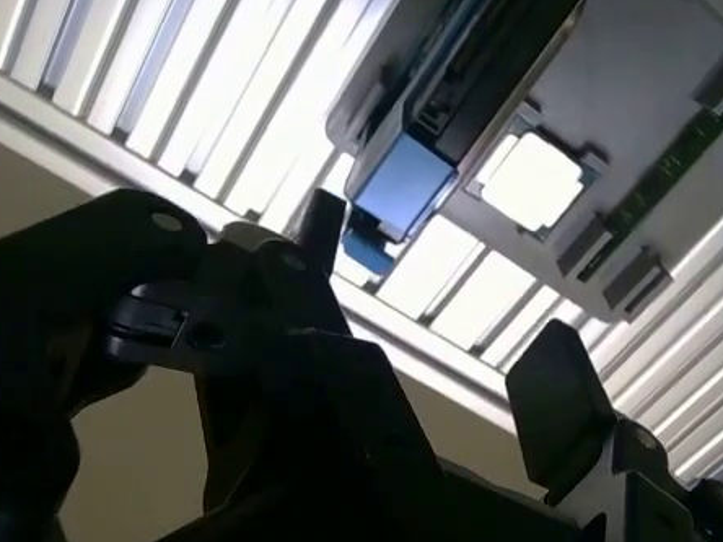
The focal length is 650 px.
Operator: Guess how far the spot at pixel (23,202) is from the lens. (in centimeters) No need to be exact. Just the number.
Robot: 38
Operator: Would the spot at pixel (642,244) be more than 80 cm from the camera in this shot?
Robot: nope
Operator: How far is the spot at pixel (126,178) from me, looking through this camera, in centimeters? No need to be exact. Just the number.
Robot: 37
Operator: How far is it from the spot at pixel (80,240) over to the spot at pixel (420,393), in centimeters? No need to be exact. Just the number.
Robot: 34
